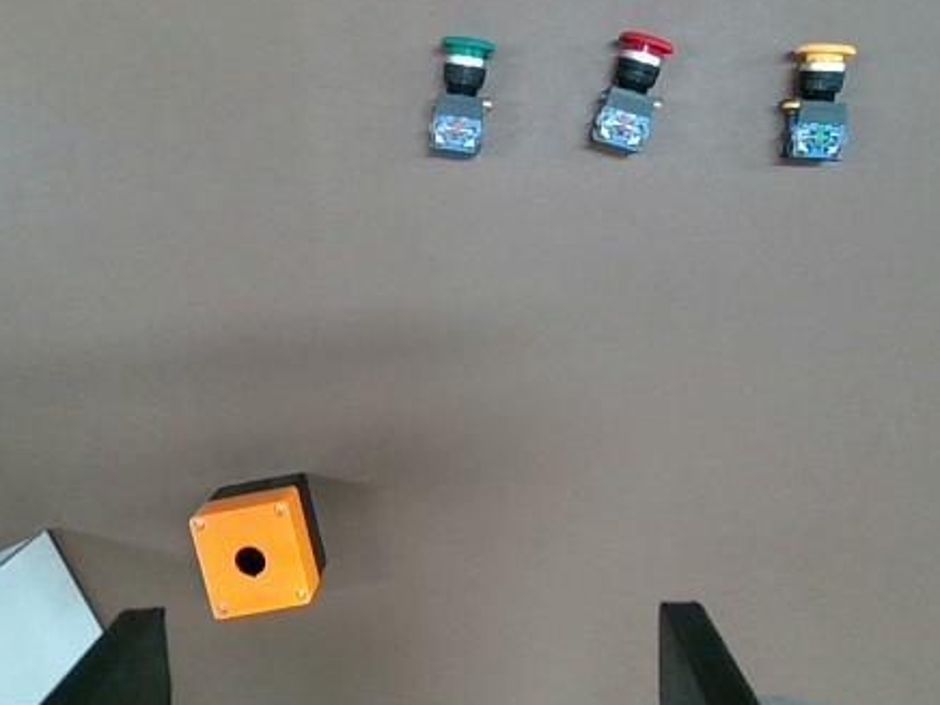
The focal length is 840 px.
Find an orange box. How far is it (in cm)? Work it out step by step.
Position in the image: (259, 550)
Edge pixels: (198, 558), (319, 535)
Apparent size = sqrt((319 - 198)^2 + (558 - 535)^2) = 123 px
Actual size ≈ 8.5 cm
Depth = focal length * actual size / apparent size = 840 * 8.5 / 123 = 58.0 cm
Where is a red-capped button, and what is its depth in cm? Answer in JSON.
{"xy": [639, 42], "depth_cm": 56.1}
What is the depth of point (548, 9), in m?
0.583
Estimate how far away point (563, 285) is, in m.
0.612
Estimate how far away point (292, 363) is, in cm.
62.6
